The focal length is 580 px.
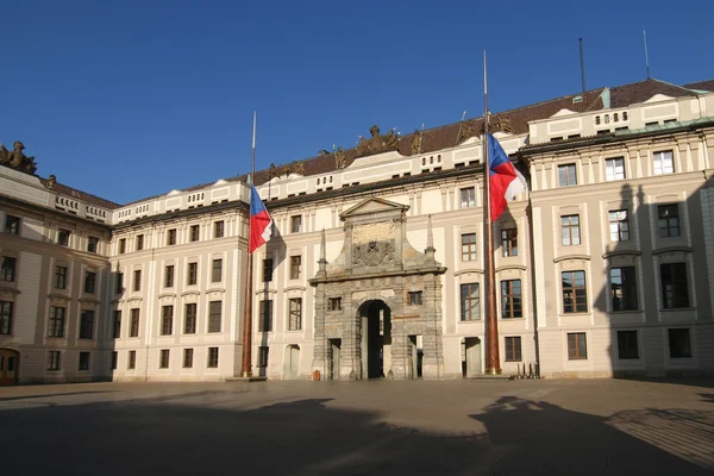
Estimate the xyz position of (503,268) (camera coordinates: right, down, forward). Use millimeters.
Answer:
(9440, 1949, 37250)

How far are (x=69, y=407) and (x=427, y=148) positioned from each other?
110 feet

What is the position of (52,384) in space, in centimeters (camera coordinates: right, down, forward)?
(-2240, 1083, 4272)

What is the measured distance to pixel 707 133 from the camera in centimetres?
3247

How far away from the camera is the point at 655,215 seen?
33219 millimetres

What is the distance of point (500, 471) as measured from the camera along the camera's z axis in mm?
8133

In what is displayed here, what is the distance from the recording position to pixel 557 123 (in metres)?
36.5

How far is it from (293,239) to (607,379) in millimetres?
25031

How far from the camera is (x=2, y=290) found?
43.6m

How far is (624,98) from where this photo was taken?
129 feet

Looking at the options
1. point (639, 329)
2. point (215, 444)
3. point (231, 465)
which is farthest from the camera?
point (639, 329)

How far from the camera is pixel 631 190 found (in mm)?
33844

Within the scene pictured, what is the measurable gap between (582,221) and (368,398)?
1992 cm

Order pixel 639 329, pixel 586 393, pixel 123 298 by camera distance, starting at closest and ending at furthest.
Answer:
pixel 586 393, pixel 639 329, pixel 123 298

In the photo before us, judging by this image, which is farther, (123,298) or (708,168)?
(123,298)

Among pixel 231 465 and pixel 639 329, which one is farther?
pixel 639 329

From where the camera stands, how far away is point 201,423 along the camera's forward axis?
1427 cm

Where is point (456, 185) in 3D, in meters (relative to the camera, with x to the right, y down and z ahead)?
(6.87, -3.66, 40.09)

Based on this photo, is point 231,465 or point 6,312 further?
point 6,312

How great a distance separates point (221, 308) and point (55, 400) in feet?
73.9

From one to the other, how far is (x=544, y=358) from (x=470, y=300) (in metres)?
6.35

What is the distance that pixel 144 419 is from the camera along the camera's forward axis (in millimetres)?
15320

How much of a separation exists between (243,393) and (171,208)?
29304mm
